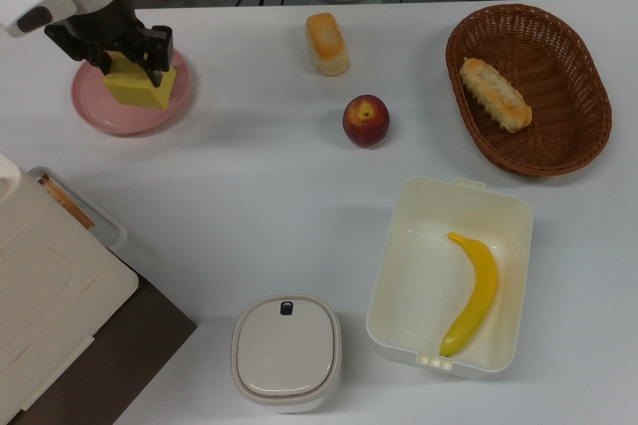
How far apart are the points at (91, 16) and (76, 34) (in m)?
0.042
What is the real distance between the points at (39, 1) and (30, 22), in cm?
2.5
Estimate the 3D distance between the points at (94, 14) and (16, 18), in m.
0.072
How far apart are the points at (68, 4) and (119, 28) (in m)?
0.072
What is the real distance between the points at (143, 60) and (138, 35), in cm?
4.4
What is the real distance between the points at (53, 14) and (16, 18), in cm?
3.2
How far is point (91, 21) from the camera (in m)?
0.582
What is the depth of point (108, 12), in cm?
58.6
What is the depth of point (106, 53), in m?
0.714
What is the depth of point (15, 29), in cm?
53.6
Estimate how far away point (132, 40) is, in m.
0.648
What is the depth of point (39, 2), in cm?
52.9
